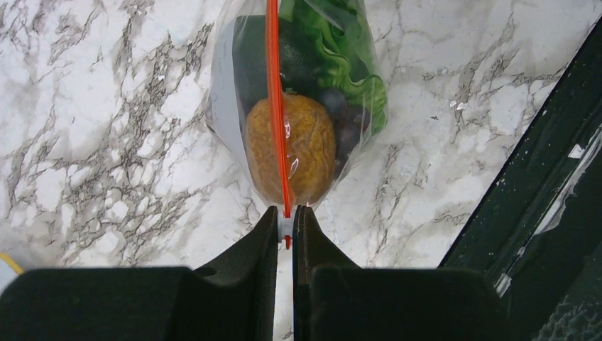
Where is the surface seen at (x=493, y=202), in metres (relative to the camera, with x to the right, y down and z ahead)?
(0.213, 0.032, 0.343)

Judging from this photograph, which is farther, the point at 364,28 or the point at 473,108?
the point at 473,108

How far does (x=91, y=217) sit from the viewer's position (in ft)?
1.259

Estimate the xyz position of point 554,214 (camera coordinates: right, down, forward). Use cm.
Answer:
(27.6, 4.4, 33.4)

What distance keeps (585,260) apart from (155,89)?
529 millimetres

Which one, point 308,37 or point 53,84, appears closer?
point 308,37

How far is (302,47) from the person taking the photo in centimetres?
18.7

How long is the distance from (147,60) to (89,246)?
243 millimetres

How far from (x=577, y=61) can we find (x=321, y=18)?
0.320 metres

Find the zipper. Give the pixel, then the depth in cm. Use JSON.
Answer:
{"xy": [274, 86], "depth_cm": 16.2}

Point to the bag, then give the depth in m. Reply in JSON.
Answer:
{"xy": [221, 114], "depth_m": 0.197}

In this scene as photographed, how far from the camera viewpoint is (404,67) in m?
0.350

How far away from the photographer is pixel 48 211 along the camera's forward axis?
0.389 meters

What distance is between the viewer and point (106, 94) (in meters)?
0.382

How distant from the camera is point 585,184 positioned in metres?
0.330

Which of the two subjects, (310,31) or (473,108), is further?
(473,108)

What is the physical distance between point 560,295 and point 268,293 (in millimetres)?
408

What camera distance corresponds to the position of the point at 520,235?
13.34 inches

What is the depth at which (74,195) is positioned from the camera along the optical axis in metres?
0.386
